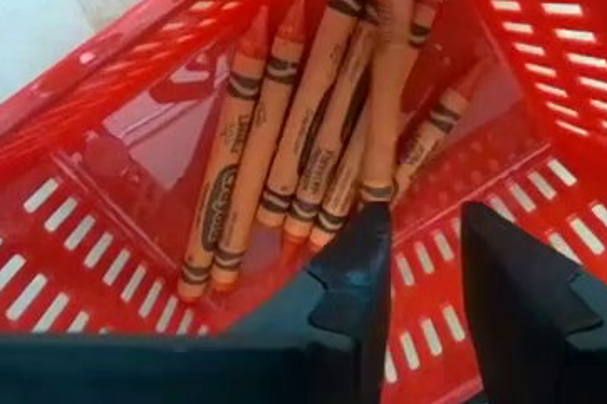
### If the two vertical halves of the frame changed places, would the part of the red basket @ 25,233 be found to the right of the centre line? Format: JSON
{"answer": "yes"}

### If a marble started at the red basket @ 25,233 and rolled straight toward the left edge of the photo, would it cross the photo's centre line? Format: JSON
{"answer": "no"}

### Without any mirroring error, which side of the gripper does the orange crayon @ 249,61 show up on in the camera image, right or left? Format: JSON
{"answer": "left"}

